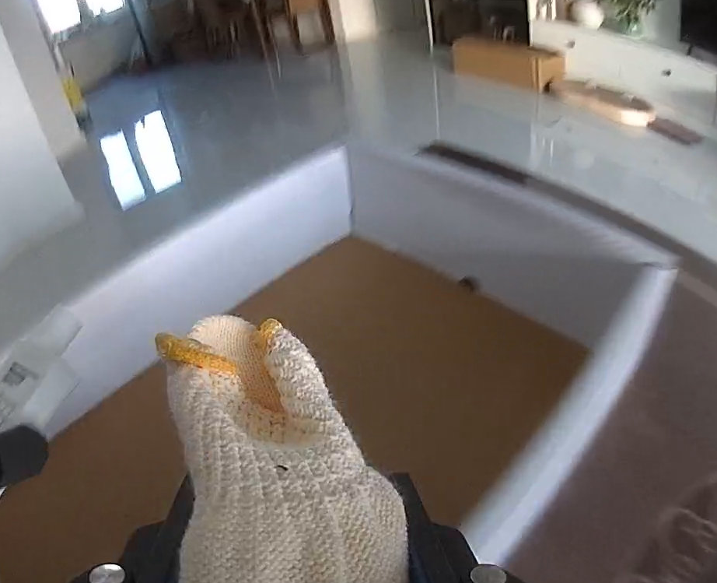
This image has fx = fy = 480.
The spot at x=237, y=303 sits 46 cm from the camera.
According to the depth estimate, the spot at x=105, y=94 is 366 cm from the camera.
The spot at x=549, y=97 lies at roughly 242 cm from the camera.
